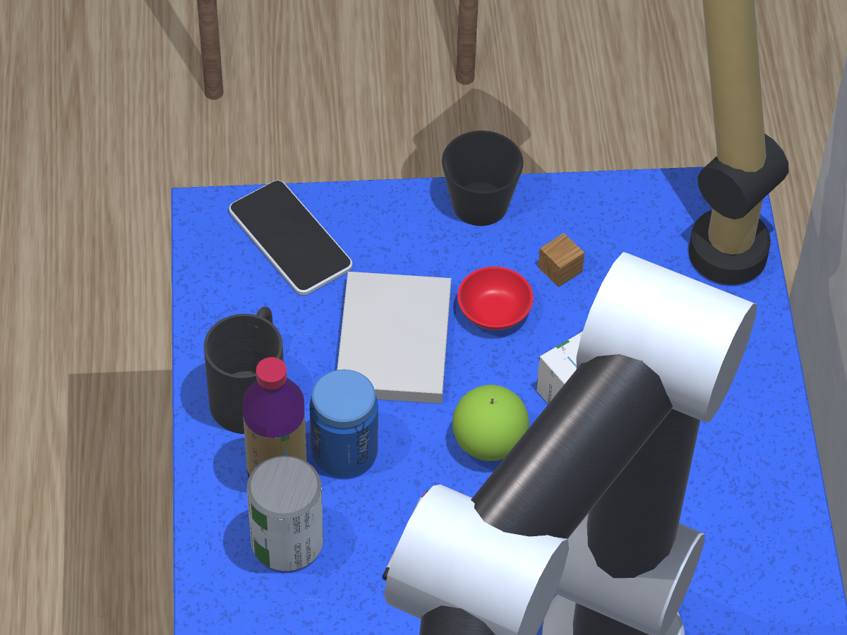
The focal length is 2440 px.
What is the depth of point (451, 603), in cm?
195.2
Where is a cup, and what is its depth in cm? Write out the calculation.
Position in the image: (481, 176)
Edges: (461, 219), (493, 132)
Size in pixels = √((493 - 461)² + (219 - 132)²) = 93 px
Real size ≈ 10.5 cm
Distance from the camera = focal length · real size / size in pixels = 2440 · 10.5 / 93 = 275.5 cm
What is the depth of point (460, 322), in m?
2.67
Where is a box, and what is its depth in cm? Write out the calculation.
Position in the image: (397, 334)
Edges: (341, 333), (446, 341)
Size in pixels = √((446 - 341)² + (341 - 333)²) = 105 px
Real size ≈ 11.4 cm
Distance from the camera = focal length · real size / size in pixels = 2440 · 11.4 / 105 = 264.9 cm
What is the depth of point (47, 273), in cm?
346.6
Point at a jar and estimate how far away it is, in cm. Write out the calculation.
Position in the image: (344, 423)
Edges: (310, 423), (377, 423)
Size in pixels = 377 - 310 = 67 px
Real size ≈ 6.9 cm
Distance from the camera = focal length · real size / size in pixels = 2440 · 6.9 / 67 = 251.3 cm
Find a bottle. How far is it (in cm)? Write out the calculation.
Position in the image: (273, 415)
Edges: (243, 418), (304, 414)
Size in pixels = √((304 - 243)² + (418 - 414)²) = 61 px
Real size ≈ 6.1 cm
Distance from the camera = focal length · real size / size in pixels = 2440 · 6.1 / 61 = 244.0 cm
